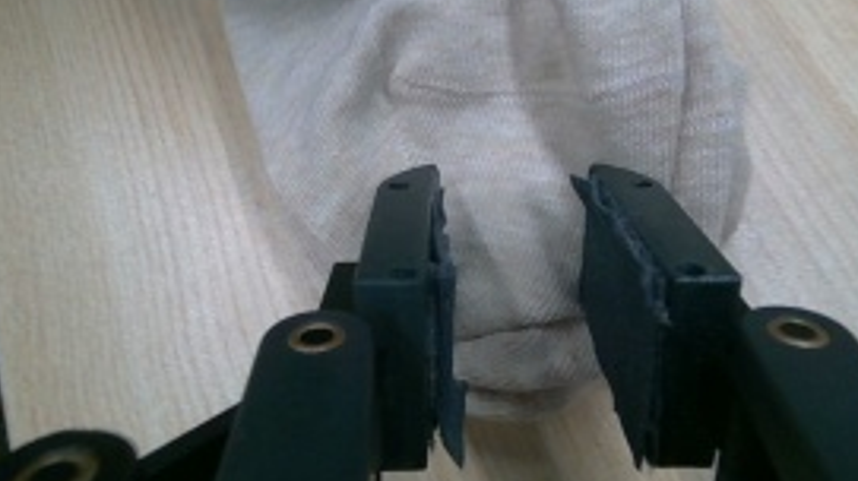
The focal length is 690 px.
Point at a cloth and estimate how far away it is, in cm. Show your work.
Location: (530, 36)
Opposite edges: (297, 221), (721, 45)
Size in the image = sqrt((721 - 297)^2 + (221 - 45)^2) = 459 px
Real size: about 6.6 cm
Depth = focal length * real size / size in the image = 690 * 6.6 / 459 = 9.9 cm
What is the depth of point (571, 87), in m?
0.10
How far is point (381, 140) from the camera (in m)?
0.10
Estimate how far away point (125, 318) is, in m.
0.12
